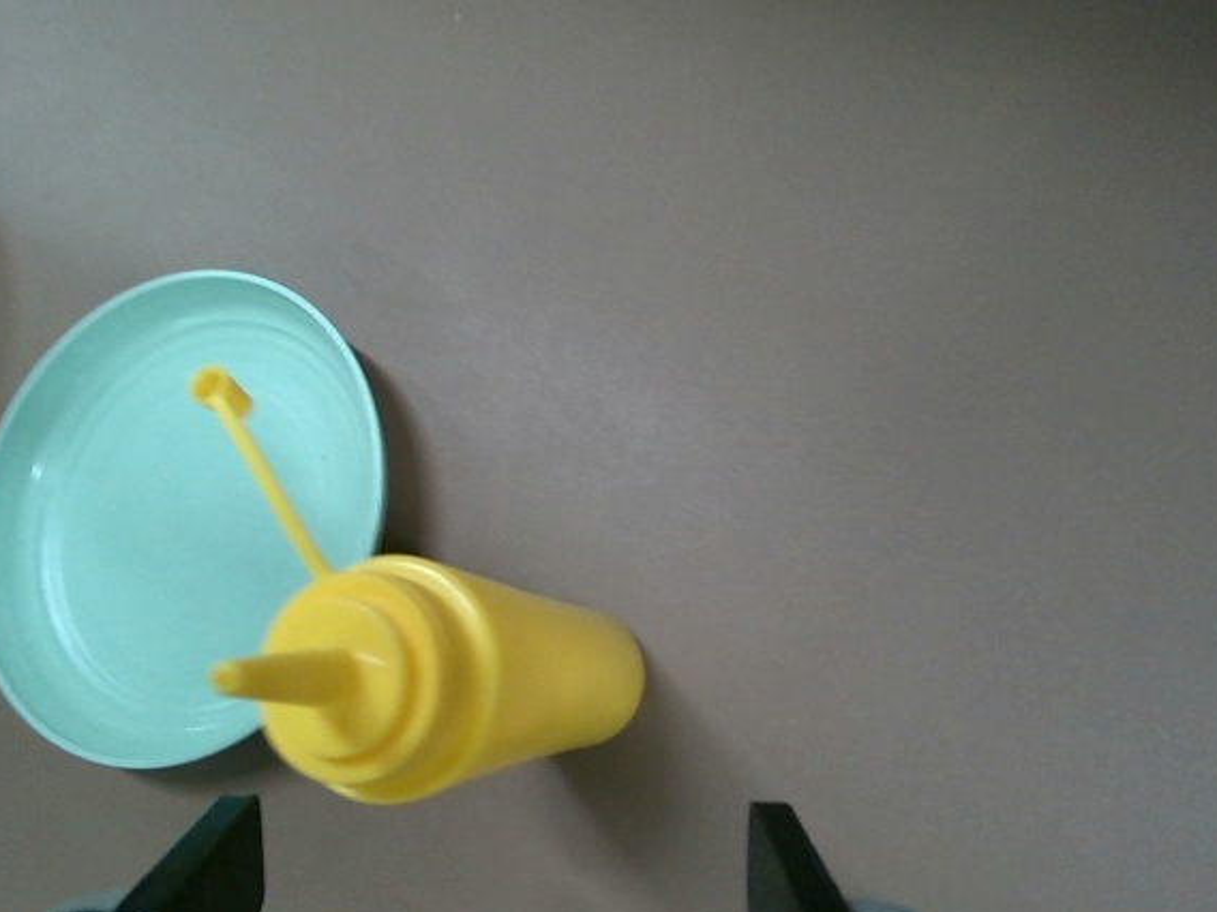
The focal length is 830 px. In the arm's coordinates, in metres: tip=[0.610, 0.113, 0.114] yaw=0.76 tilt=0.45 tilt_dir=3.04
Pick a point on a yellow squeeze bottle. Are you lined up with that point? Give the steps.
Yellow squeeze bottle: at (412, 675)
Where the gripper would land: (636, 771)
Error right in the picture ≈ -0.012 m
Error up in the picture ≈ 0.028 m
Picture right, in the arm's axes = (cos(yaw), sin(yaw)) = (cos(0.76), sin(0.76)) = (0.725, 0.689)
Picture up, in the arm's axes = (-sin(yaw), cos(yaw)) = (-0.689, 0.725)
Move = error right · picture right + error up · picture up = -0.012 · (0.725, 0.689) + 0.028 · (-0.689, 0.725) = (-0.028, 0.012) m
New position = tip + move = (0.610, 0.113) + (-0.028, 0.012) = (0.582, 0.125) m
Distance to move = √((-0.028)² + 0.012²) = 0.030 m
Lined up (within 0.02 m)? 0.030 ≥ 0.02, so no
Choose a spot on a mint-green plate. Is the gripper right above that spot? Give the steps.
Mint-green plate: at (129, 561)
Where the gripper would land: (636, 771)
Error right in the picture ≈ -0.214 m
Error up in the picture ≈ 0.082 m
Picture right, in the arm's axes = (cos(yaw), sin(yaw)) = (cos(0.76), sin(0.76)) = (0.725, 0.689)
Picture up, in the arm's axes = (-sin(yaw), cos(yaw)) = (-0.689, 0.725)
Move = error right · picture right + error up · picture up = -0.214 · (0.725, 0.689) + 0.082 · (-0.689, 0.725) = (-0.212, -0.088) m
New position = tip + move = (0.610, 0.113) + (-0.212, -0.088) = (0.398, 0.025) m
Distance to move = √((-0.212)² + (-0.088)²) = 0.230 m
Lined up (within 0.02 m)? 0.230 ≥ 0.02, so no
